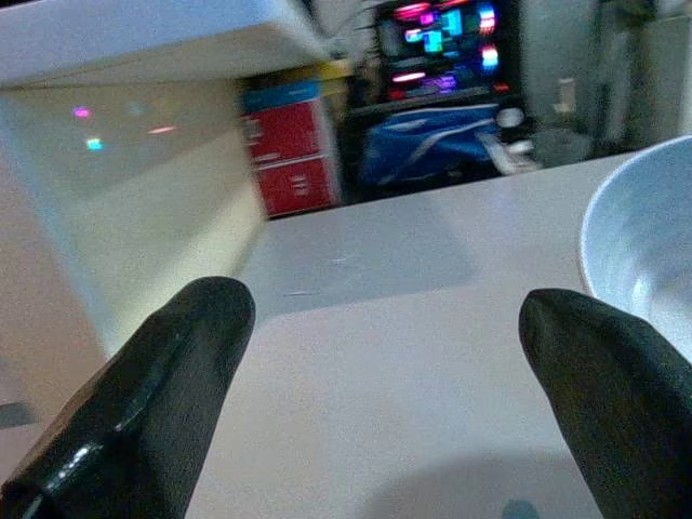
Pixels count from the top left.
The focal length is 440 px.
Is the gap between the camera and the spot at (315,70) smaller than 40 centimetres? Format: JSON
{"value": false}
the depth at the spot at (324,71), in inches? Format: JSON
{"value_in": 37.0}
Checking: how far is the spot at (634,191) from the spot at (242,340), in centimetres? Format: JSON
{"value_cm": 19.9}
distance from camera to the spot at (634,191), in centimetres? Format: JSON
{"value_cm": 20.8}
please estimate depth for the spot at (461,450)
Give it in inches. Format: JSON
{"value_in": 10.5}
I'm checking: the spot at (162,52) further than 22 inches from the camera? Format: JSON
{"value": false}
